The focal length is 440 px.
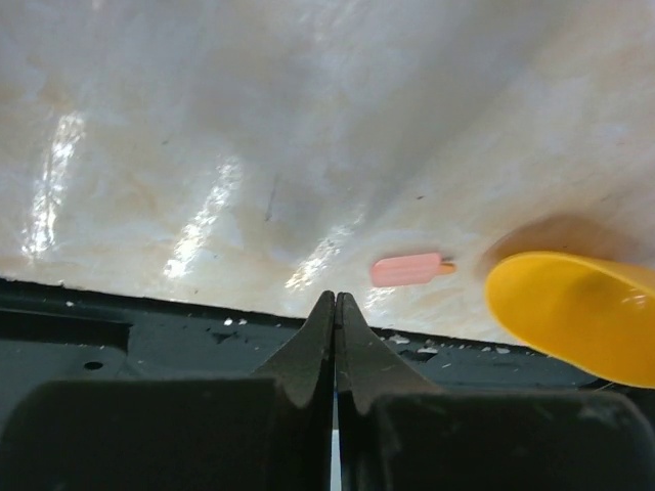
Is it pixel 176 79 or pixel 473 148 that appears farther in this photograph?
pixel 473 148

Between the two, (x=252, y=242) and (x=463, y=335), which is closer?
(x=252, y=242)

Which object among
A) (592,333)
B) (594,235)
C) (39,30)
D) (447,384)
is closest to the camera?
(39,30)

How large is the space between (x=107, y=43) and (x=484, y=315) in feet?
0.691

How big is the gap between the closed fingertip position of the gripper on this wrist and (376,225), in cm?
3.0

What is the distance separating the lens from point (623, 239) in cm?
20.2

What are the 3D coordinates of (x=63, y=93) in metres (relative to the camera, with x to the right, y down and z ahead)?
(-0.056, -0.032, 0.094)

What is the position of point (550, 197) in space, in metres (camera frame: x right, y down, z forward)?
(0.083, -0.018, 0.162)

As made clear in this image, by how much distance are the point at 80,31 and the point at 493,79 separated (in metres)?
0.096

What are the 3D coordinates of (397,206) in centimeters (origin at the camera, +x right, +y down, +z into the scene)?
(2.3, -1.3, 14.7)

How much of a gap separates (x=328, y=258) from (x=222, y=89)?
0.251 feet

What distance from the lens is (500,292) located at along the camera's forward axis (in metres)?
0.193

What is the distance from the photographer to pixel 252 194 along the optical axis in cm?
12.9

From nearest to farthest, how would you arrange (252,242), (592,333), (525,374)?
1. (252,242)
2. (592,333)
3. (525,374)

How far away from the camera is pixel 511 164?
5.61 inches

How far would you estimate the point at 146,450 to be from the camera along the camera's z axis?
0.100 ft

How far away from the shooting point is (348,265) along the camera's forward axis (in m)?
0.168

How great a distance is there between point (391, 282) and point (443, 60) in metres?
0.094

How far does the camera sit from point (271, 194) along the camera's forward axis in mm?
130

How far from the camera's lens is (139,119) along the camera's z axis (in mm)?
102

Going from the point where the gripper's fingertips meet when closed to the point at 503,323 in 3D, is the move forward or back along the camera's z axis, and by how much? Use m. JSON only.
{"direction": "forward", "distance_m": 0.050}

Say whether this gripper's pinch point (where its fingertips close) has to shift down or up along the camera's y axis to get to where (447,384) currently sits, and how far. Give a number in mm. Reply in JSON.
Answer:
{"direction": "down", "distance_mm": 79}

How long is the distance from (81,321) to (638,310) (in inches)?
9.46

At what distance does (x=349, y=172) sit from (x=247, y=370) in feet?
0.420

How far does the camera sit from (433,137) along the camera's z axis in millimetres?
126

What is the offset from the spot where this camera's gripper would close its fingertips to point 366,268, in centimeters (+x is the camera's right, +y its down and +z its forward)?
(1.2, -1.0, 2.4)

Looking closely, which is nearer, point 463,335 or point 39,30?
point 39,30
